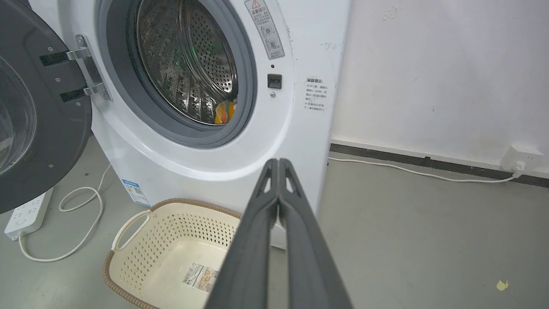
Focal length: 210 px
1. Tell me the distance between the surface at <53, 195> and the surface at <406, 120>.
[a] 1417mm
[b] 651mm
a
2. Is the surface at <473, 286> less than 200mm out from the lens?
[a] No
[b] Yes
a
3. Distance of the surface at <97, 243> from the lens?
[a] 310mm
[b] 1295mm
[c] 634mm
c
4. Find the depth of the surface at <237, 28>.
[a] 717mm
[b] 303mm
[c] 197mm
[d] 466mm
b
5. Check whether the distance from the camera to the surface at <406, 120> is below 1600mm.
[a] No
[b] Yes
b
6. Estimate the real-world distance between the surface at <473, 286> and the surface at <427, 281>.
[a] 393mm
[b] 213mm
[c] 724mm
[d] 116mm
d
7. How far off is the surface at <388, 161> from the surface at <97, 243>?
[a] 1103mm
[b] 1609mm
a
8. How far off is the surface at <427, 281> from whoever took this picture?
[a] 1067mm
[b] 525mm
b
